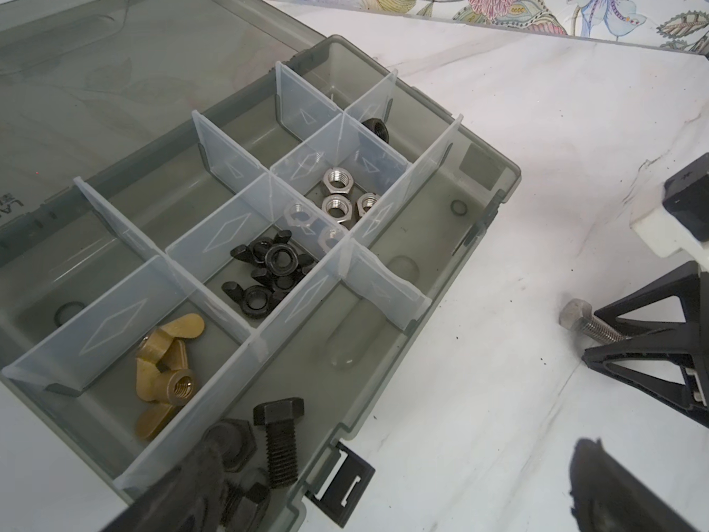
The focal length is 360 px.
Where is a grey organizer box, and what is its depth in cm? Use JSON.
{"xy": [173, 186], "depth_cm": 25.0}
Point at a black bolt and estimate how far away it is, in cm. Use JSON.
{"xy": [275, 415], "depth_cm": 19.0}
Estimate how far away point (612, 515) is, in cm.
7.8
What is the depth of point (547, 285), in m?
0.306
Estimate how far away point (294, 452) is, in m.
0.194
